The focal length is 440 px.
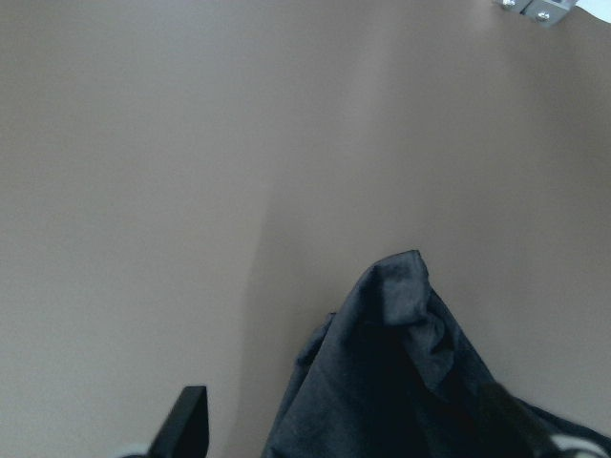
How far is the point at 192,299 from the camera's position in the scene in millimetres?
284

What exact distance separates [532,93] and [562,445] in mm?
363

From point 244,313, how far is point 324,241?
0.075 m

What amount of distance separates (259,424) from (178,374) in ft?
0.188

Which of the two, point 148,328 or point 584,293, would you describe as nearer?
point 148,328

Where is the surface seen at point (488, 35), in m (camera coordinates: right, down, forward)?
(0.163, -0.175, 0.395)

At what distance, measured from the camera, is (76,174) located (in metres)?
0.300

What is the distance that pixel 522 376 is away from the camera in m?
0.308

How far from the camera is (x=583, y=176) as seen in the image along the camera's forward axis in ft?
1.227

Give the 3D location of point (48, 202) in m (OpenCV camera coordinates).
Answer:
(-0.168, -0.019, 0.289)

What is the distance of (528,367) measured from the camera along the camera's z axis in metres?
0.311

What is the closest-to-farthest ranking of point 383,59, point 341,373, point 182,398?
point 182,398 → point 341,373 → point 383,59

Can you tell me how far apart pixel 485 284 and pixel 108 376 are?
0.854ft

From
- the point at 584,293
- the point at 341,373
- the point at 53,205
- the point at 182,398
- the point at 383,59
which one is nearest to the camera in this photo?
the point at 182,398

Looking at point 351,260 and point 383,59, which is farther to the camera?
point 383,59

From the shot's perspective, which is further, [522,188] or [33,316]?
[522,188]

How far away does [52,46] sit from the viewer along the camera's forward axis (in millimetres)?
330

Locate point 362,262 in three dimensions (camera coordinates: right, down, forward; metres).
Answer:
(0.040, 0.022, 0.314)

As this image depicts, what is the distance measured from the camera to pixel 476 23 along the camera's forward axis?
397mm

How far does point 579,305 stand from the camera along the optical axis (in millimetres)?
335

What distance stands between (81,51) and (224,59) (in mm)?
106

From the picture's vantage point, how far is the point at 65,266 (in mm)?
277

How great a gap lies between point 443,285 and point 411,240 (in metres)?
0.039
